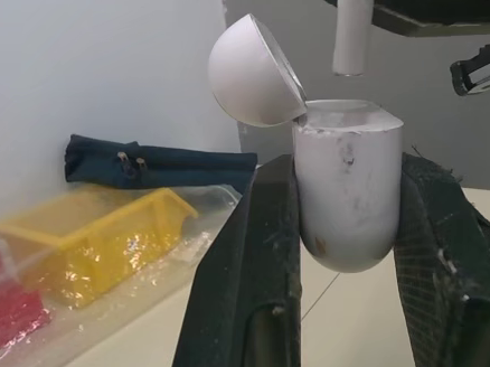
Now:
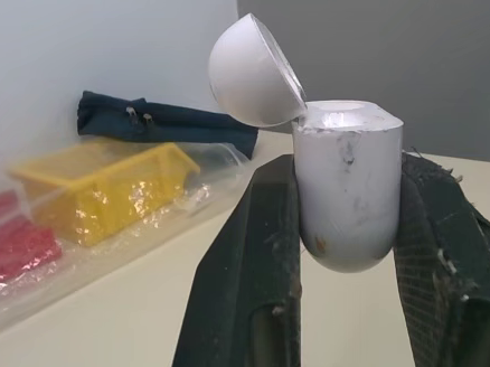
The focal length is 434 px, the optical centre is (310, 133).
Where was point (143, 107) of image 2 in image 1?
[136, 152]
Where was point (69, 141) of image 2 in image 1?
[57, 191]
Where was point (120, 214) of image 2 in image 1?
[114, 272]
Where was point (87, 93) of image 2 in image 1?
[75, 137]
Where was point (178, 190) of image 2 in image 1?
[176, 241]
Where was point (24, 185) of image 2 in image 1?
[8, 244]
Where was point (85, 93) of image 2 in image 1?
[73, 137]
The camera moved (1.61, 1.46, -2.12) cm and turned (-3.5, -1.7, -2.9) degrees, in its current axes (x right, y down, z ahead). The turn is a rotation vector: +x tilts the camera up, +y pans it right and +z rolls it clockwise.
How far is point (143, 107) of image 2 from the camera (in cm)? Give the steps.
Same point in image 1: (136, 152)
Lens distortion: small
Corrected for the turn = (136, 152) rotated by (3.5, 1.7, 2.9) degrees = (151, 117)
Shift in y = 117 - 107 = 10 px
Pixels from centre = 117 - 133 = -16 px
Depth = (focal length · move down - pixels from centre · move ahead) / shift = (434 · 1.46 - (-16) · (-2.12)) / 10 = (633.64 - 33.92) / 10 = 599.72 / 10 = 60.0 cm
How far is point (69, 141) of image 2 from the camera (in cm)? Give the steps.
Same point in image 1: (57, 191)
Lens distortion: too large to triangulate
Depth ≈ 60.9 cm
